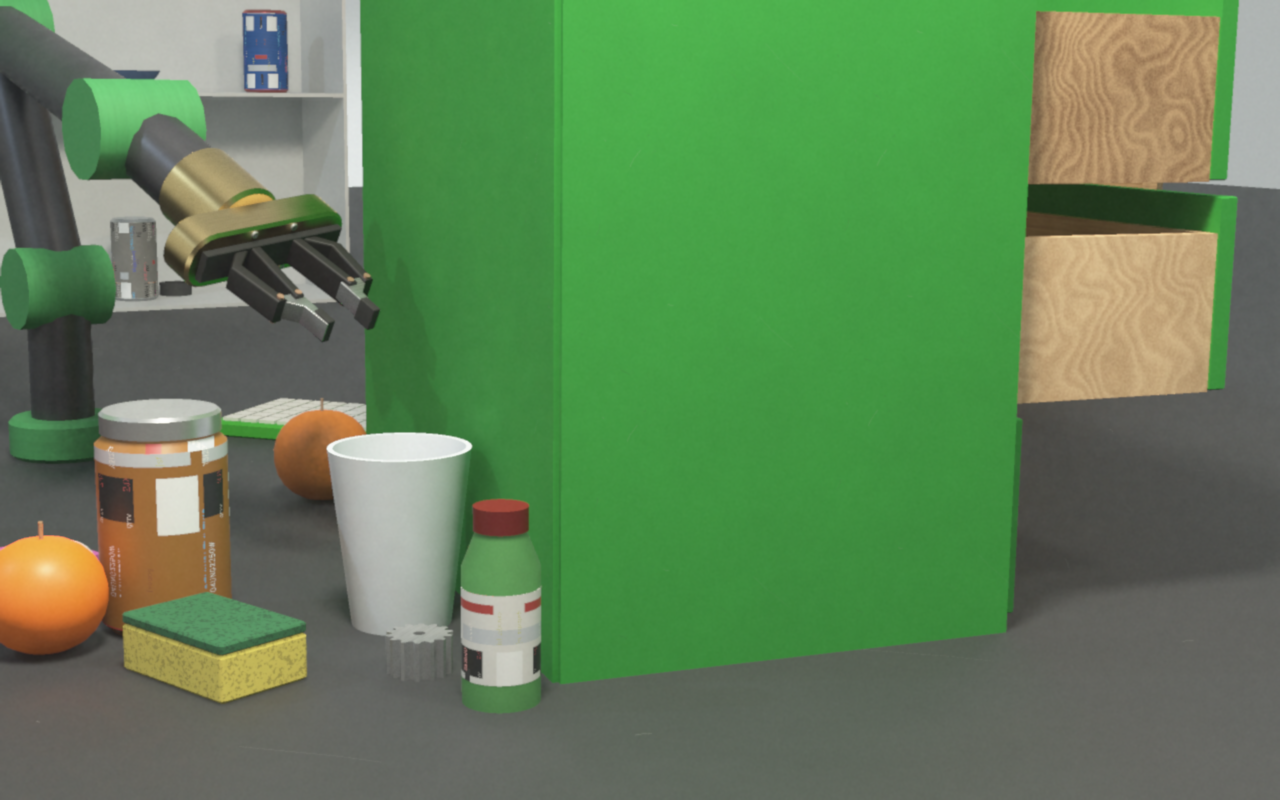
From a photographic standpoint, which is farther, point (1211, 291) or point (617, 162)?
point (1211, 291)

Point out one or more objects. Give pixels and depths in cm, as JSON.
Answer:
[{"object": "bottle", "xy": [501, 611], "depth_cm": 94.0}, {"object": "cup", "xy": [400, 525], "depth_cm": 106.1}]

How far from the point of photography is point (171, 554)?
1.055 metres

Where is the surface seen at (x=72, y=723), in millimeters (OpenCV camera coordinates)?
(-294, 168, 927)

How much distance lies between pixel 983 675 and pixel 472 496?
335mm

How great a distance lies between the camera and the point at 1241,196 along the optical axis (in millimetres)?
5854

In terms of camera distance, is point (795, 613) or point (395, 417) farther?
point (395, 417)

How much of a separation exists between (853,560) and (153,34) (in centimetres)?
202.7

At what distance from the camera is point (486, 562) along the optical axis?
0.939 m

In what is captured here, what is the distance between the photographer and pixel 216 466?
1.069 meters

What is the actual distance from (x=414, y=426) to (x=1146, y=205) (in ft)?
1.713

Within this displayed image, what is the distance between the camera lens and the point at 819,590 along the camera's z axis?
1.048 metres

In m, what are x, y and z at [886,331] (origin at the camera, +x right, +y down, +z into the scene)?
(0.143, -0.040, 1.036)

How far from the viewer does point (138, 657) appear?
39.42 inches

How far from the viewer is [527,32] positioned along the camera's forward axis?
98.0 cm

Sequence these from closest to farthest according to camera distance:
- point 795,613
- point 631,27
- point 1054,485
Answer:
point 631,27 < point 795,613 < point 1054,485

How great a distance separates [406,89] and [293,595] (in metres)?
0.353

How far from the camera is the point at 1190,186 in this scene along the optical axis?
6450 millimetres
